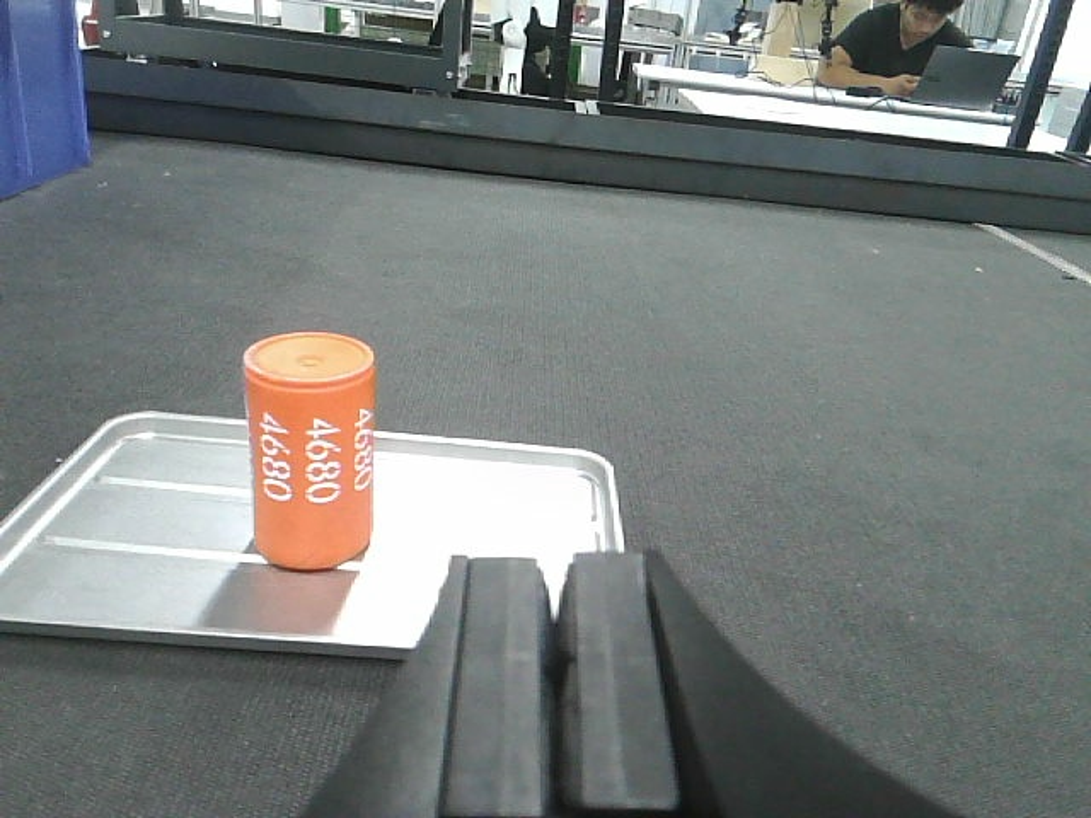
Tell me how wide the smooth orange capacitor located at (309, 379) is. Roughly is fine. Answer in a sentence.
The real width of the smooth orange capacitor located at (309, 379) is roughly 4 centimeters.
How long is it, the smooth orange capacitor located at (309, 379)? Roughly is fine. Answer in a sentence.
At its longest, the smooth orange capacitor located at (309, 379) measures roughly 9 centimeters.
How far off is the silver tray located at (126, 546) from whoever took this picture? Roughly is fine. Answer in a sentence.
The silver tray located at (126, 546) appears at a camera distance of 32 centimeters.
